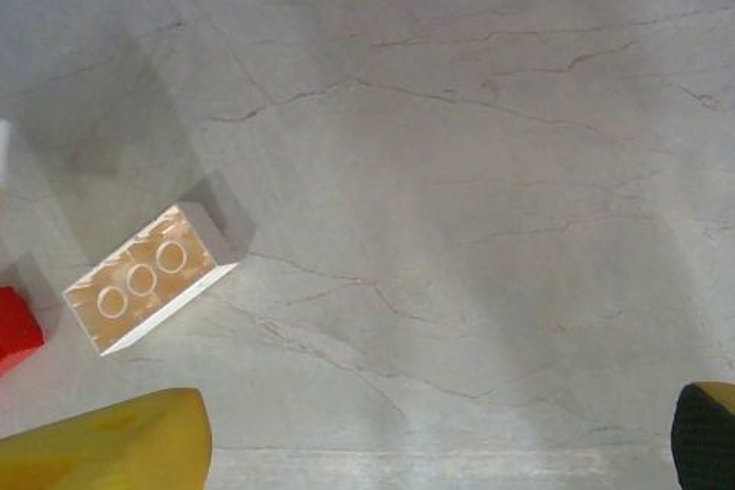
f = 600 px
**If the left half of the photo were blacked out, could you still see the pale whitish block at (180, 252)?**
no

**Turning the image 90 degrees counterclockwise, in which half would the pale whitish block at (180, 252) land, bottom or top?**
bottom

